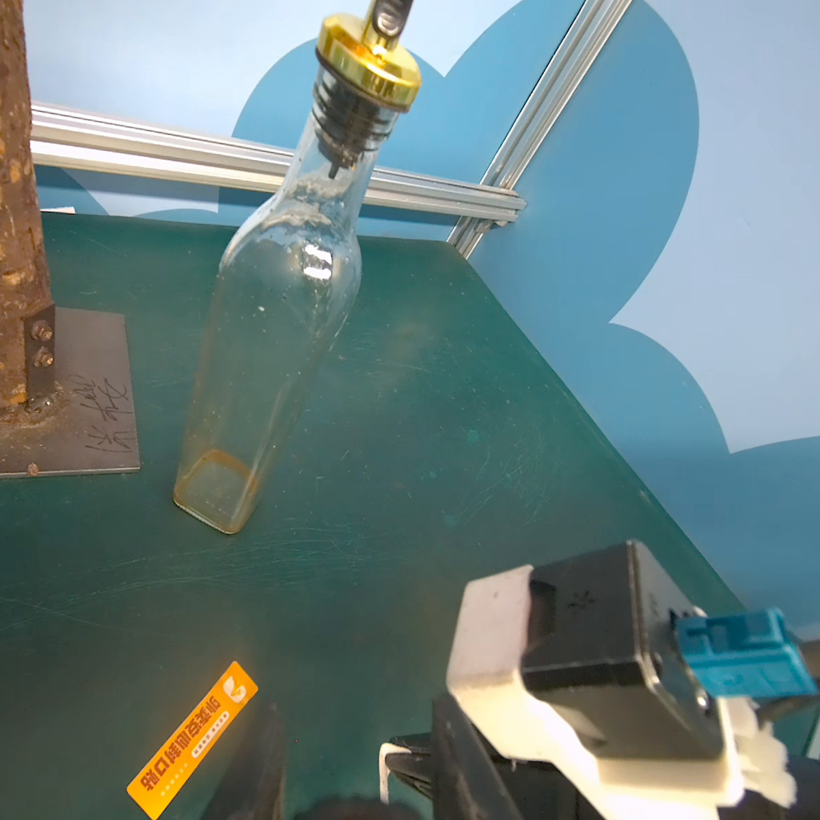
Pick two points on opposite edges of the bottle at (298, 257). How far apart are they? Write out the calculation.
Actual size ≈ 5.2 cm
Edges: (237, 231), (359, 284)
Size in pixels = √((359 − 237)² + (284 − 231)²) = 133 px
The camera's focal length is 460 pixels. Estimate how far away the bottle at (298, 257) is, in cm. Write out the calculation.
Distance from the camera = focal length × actual size / size in pixels = 460 × 5.2 / 133 = 18.0 cm
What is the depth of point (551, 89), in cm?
58.2
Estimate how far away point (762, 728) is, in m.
0.104
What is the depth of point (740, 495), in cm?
53.8
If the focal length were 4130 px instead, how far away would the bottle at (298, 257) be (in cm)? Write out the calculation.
Distance from the camera = focal length × actual size / size in pixels = 4130 × 5.2 / 133 = 161.5 cm
